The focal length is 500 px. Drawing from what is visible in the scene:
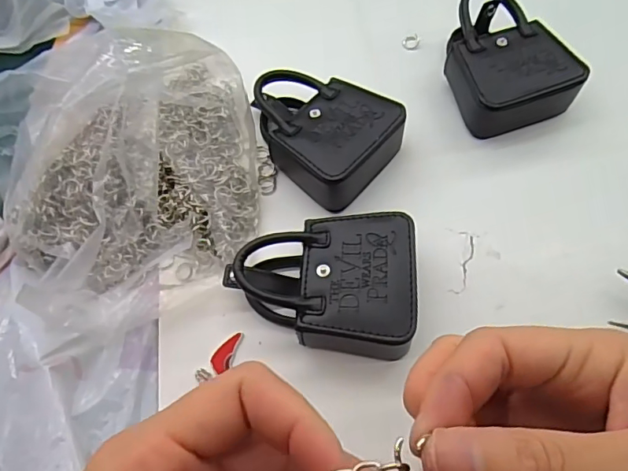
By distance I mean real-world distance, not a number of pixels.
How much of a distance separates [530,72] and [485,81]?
0.097 feet

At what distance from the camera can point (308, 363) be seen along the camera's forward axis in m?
0.281

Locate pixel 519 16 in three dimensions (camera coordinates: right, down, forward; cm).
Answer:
(14.3, -15.2, 34.6)

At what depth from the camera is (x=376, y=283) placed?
264mm

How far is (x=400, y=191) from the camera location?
0.330m

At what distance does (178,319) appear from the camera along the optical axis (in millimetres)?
299

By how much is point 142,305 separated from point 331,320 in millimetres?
123

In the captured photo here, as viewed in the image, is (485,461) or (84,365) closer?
(485,461)

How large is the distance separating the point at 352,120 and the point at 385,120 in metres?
0.020

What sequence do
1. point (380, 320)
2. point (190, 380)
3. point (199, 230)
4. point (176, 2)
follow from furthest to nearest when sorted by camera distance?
point (176, 2) → point (199, 230) → point (190, 380) → point (380, 320)

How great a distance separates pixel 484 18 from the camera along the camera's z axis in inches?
14.02

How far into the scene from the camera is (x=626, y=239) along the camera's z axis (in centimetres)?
30.5

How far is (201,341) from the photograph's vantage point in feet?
0.957

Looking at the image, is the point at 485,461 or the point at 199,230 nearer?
the point at 485,461

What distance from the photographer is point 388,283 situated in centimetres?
26.3

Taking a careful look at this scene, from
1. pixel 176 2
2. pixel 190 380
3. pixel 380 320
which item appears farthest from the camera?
pixel 176 2

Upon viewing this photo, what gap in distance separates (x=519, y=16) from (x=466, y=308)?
21.0 centimetres

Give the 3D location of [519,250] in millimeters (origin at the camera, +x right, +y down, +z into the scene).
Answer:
(126, 9, 305)

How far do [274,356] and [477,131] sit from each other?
0.203 metres

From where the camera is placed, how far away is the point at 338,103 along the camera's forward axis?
32.6 centimetres

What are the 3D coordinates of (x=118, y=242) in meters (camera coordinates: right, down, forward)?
(-0.123, 0.004, 0.315)

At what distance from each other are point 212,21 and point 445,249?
26.6 centimetres
